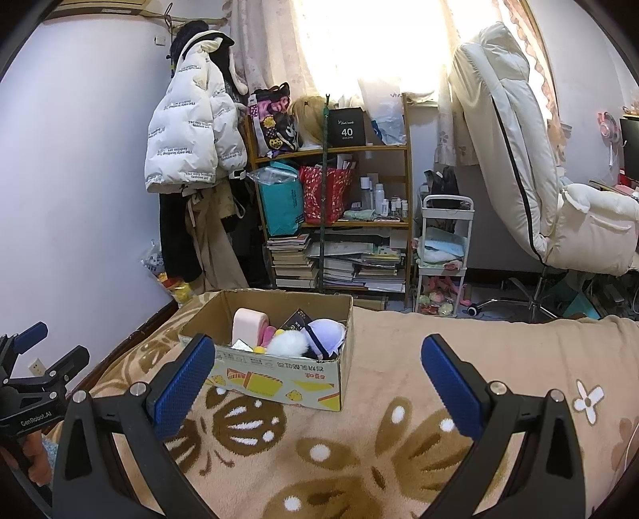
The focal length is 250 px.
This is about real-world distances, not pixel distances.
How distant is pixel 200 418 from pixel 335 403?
0.693ft

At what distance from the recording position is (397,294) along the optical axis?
1.14 metres

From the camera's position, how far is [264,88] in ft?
3.27

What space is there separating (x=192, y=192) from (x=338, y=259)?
737mm

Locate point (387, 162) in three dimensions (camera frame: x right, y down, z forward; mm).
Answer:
(342, -504, 1107)

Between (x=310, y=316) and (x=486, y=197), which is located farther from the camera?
(x=486, y=197)

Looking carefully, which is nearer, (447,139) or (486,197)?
(447,139)

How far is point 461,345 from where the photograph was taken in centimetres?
38.1

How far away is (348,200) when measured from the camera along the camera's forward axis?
1.09 meters

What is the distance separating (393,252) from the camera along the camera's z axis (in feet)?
3.57

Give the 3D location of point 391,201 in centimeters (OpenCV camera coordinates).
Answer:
(33.6, -29.1, 106.7)

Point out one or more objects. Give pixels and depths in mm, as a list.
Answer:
- cardboard box (279,382): 291 mm
- small dark packet (298,319): 386 mm
- tan patterned blanket (400,440): 250 mm
- wooden shelf (373,225): 1013 mm
- pink block (249,323): 391 mm
- white cart (443,256): 841 mm

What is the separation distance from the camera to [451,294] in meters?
1.07

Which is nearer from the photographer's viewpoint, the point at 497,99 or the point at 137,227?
the point at 497,99

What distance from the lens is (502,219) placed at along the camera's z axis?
678mm

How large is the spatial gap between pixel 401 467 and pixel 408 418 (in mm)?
77

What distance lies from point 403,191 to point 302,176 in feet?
1.65

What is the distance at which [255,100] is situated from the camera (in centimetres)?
83.4
